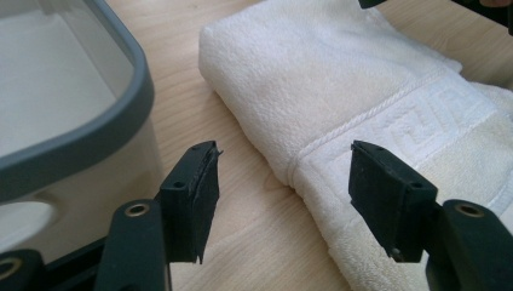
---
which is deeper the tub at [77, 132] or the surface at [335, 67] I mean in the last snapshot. surface at [335, 67]
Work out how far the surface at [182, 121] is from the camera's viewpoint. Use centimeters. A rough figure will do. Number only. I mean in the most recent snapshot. 20
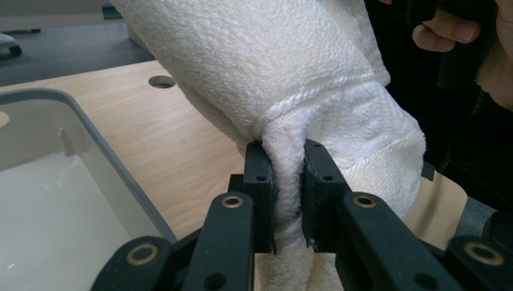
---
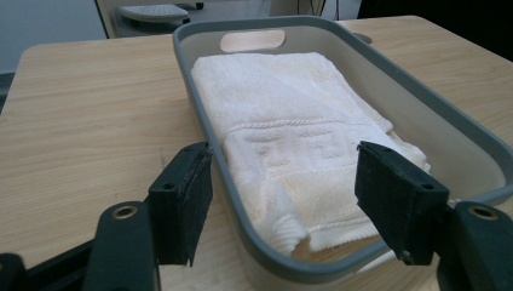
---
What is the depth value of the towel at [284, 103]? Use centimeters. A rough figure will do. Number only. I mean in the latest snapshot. 22
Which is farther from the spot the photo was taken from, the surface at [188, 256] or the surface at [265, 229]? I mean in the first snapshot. surface at [265, 229]
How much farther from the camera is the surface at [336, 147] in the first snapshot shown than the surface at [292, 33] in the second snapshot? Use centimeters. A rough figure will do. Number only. 5
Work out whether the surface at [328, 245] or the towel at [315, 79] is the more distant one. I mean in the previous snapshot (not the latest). towel at [315, 79]
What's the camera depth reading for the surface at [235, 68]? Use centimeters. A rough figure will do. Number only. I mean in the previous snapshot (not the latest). 9
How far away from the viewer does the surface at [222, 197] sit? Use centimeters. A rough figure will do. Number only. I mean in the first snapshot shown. 17
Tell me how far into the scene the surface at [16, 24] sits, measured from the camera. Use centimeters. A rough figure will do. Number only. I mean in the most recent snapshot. 102
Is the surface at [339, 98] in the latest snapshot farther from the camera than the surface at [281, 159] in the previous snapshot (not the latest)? Yes
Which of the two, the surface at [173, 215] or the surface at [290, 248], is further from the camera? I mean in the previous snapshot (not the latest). surface at [173, 215]
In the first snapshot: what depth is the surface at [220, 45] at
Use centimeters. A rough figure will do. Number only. 18
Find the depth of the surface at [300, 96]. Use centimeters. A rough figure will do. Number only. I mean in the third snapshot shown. 24
